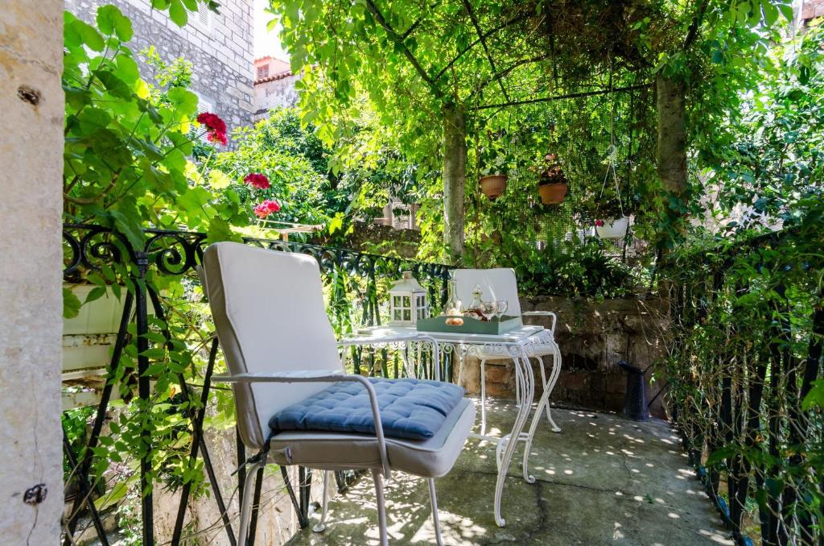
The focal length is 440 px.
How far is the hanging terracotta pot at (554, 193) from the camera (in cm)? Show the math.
Edges: (538, 190), (568, 190)
Real size ≈ 28.6 cm
Size in pixels = 568 - 538 = 30 px
Depth = focal length · real size / size in pixels = 440 · 28.6 / 30 = 419.5 cm
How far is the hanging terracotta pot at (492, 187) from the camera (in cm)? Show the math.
Edges: (479, 184), (506, 184)
Real size ≈ 27.0 cm
Size in pixels = 506 - 479 = 27 px
Depth = focal length · real size / size in pixels = 440 · 27.0 / 27 = 440.0 cm
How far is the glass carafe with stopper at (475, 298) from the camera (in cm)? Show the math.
Edges: (477, 283), (476, 309)
Real size ≈ 14.3 cm
Size in pixels = √((477 - 476)² + (309 - 283)²) = 26 px
Depth = focal length · real size / size in pixels = 440 · 14.3 / 26 = 242.0 cm
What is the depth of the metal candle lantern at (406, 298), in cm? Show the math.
Edges: (408, 271), (408, 325)
Real size ≈ 32.0 cm
Size in pixels = 325 - 271 = 54 px
Depth = focal length · real size / size in pixels = 440 · 32.0 / 54 = 260.7 cm
